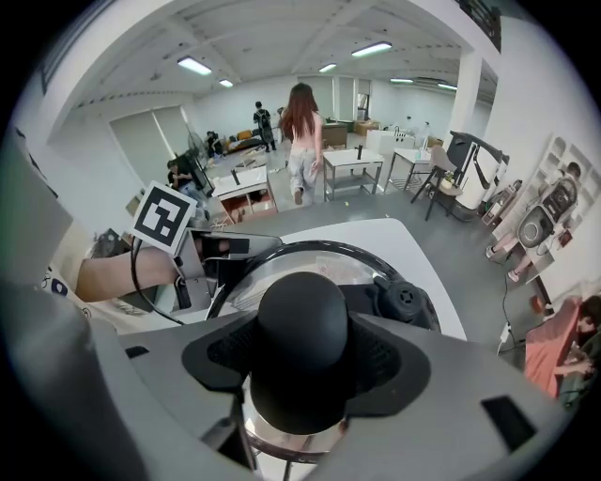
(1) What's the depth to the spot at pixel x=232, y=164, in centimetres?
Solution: 402.0
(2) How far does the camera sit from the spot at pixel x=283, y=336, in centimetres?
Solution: 7.0
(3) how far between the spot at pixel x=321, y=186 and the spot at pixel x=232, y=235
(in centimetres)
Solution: 271.0
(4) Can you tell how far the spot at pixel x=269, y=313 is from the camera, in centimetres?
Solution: 7.6
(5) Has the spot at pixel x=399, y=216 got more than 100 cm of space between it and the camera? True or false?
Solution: true
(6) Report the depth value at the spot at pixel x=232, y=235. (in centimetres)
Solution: 17.8
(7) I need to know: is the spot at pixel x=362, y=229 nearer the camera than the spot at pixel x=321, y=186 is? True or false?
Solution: true
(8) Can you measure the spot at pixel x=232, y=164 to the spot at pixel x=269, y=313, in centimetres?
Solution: 529.2
